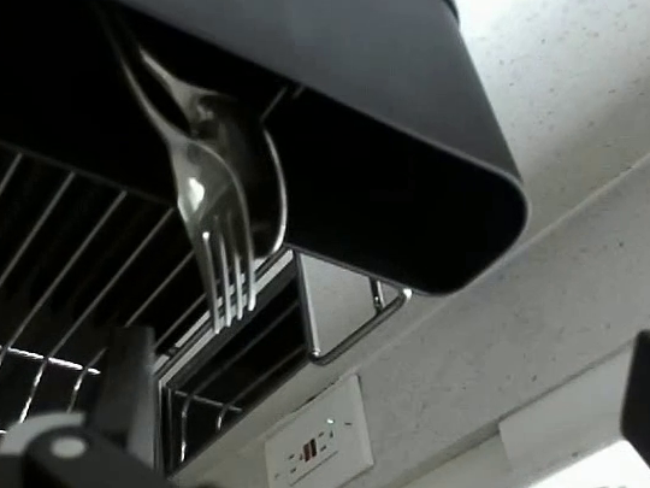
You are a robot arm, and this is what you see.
From the viewpoint of this photo, the spot at (x=393, y=421) is 66.1 cm away.
The depth of the spot at (x=370, y=342) is 68.7 cm.
A straight line from the spot at (x=523, y=403) to the spot at (x=370, y=342) would be 14.4 cm long.
Measured point to point, the spot at (x=472, y=471) and the spot at (x=393, y=421) are 8.0 cm apart.
